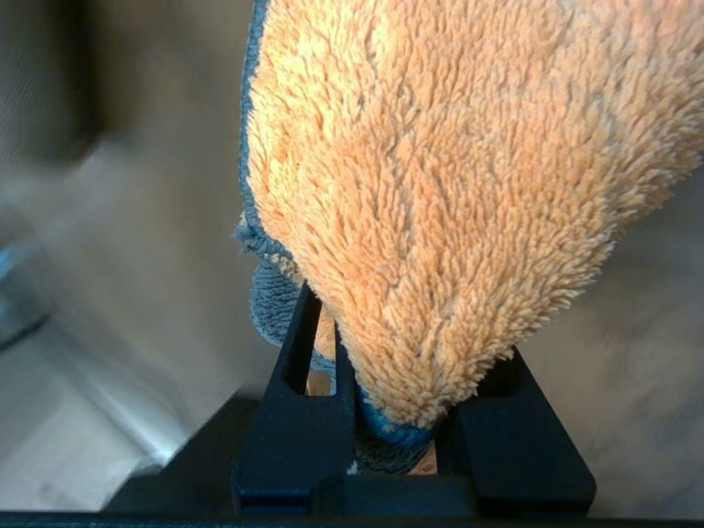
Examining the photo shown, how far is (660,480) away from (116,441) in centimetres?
198.7

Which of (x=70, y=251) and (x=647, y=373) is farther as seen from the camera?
(x=70, y=251)

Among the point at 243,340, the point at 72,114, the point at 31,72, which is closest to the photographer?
the point at 31,72

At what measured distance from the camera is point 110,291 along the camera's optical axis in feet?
2.552

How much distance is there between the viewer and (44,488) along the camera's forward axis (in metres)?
1.695

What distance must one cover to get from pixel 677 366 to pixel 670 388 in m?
0.019

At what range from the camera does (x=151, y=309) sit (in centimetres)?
70.2

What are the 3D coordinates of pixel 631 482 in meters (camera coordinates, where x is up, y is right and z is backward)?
(-0.149, 0.190, -0.320)

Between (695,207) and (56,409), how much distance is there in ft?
6.688

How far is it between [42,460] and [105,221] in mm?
1599

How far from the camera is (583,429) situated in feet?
1.026

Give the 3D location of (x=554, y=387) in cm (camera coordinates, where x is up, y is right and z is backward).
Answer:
(-7.9, 12.9, -30.0)

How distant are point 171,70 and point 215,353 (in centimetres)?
45.7

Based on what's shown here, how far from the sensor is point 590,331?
250 millimetres

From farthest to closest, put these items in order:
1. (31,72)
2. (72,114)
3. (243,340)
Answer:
1. (243,340)
2. (72,114)
3. (31,72)

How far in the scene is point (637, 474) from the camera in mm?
309

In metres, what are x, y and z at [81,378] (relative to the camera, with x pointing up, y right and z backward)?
(-0.429, -1.018, -1.740)

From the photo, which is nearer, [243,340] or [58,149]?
[58,149]

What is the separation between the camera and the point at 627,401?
270 millimetres

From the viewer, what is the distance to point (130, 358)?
1.090 metres

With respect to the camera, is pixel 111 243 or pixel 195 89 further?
pixel 111 243

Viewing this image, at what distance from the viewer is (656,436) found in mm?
276

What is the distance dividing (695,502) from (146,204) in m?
0.496
